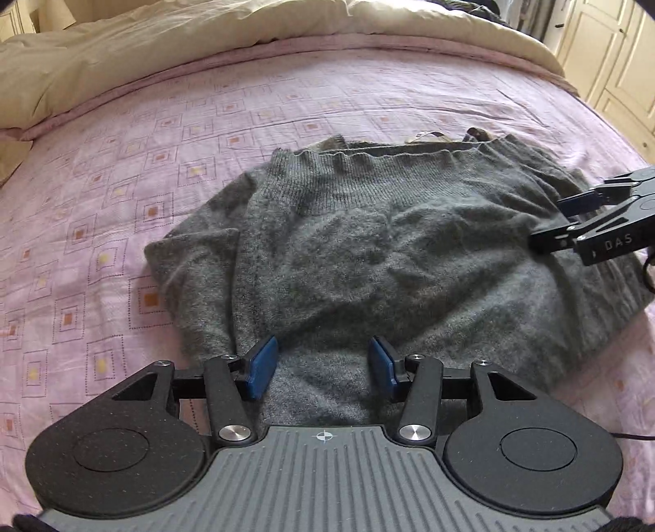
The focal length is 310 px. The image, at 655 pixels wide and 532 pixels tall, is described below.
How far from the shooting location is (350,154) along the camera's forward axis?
10.14 inches

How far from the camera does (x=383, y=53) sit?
1.559ft

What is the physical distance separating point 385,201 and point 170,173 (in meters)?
0.200

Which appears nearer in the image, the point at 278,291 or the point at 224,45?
the point at 278,291

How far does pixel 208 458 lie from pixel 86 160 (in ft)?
1.329

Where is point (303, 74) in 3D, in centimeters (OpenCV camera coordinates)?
(-3.2, -30.1, 38.9)

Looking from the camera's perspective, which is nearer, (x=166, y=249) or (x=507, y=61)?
(x=166, y=249)

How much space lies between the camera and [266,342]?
5.17 inches

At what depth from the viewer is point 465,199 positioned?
0.732 feet

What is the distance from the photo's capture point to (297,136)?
288 millimetres

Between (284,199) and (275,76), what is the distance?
0.307 meters

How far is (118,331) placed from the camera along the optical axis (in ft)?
0.553

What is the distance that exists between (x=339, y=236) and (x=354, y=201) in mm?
40

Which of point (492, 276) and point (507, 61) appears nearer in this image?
point (492, 276)

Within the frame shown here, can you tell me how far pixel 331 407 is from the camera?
140 mm

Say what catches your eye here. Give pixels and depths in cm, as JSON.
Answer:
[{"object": "cream duvet", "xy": [205, 45], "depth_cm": 39.0}, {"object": "pink bedspread", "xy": [123, 197], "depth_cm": 23.7}, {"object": "grey knitted sweater", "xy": [369, 254], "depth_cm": 18.6}]

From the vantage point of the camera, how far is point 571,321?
16.8 centimetres

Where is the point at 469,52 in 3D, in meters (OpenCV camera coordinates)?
(0.345, -0.523, 0.519)
